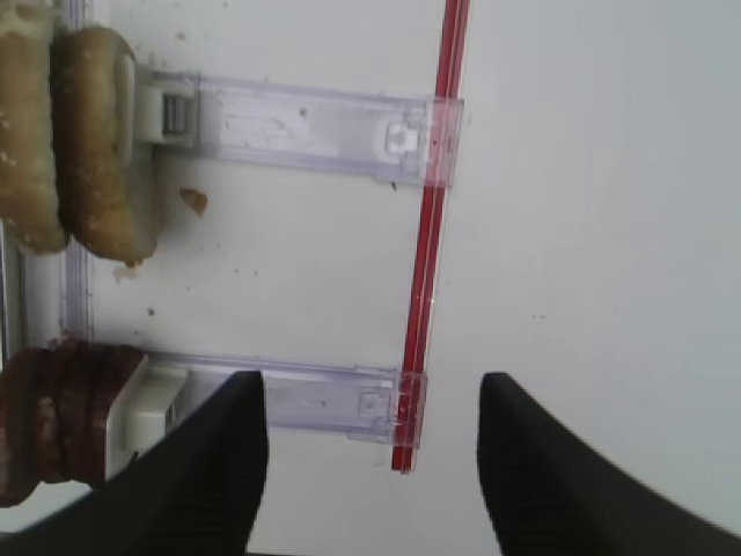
> For alignment with the red strip at (428, 243), what lateral step should the arm take?
Right by 2.7 centimeters
> Quick one: fingertip distance to the patties at (52, 418)?
Approx. 16.5 centimeters
> How far in front of the end effector tip, along its axis, is the red strip at (428, 243)?
Approx. 15.4 centimeters
